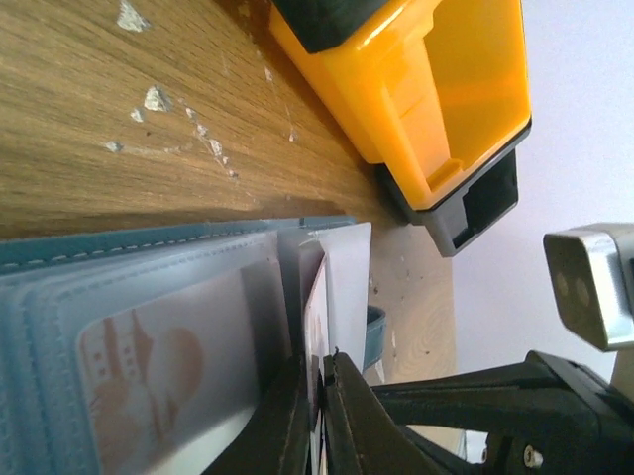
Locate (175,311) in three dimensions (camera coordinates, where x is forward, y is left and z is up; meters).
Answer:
(0.072, 0.026, -0.013)

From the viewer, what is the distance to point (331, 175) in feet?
0.537

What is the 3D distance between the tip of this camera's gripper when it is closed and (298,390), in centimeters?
2.0

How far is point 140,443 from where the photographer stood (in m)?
0.063

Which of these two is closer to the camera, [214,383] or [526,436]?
[214,383]

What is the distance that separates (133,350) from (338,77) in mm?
78

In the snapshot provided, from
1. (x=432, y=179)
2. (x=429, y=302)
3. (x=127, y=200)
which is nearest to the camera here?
(x=127, y=200)

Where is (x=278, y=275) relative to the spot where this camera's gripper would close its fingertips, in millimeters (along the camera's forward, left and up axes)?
(8, 10, 25)

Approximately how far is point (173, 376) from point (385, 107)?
0.296 feet

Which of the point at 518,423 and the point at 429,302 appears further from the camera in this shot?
the point at 429,302

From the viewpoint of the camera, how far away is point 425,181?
0.551 feet

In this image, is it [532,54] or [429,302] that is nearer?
[429,302]

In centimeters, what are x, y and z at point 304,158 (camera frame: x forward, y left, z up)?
(14.1, 0.4, 3.0)

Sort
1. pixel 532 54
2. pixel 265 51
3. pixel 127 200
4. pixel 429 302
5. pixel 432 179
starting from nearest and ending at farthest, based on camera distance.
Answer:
pixel 127 200
pixel 265 51
pixel 432 179
pixel 429 302
pixel 532 54

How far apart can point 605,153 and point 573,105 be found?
0.282 ft

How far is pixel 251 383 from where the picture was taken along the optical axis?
9.0 cm

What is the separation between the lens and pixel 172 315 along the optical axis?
7.1 cm

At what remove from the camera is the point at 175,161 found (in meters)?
0.083

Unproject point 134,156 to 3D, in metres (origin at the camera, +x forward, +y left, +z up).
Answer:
(0.074, 0.035, 0.016)

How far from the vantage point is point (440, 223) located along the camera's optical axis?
221mm

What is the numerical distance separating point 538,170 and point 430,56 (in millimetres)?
478

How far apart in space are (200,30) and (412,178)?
0.325 feet

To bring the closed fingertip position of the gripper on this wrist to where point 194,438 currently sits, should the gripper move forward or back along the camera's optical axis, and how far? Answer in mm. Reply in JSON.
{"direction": "back", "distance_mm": 22}

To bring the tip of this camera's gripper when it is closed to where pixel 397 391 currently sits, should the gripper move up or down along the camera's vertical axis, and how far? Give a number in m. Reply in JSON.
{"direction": "down", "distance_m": 0.026}

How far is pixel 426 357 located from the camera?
1.148ft

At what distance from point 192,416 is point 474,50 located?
0.654ft

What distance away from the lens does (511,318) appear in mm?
599
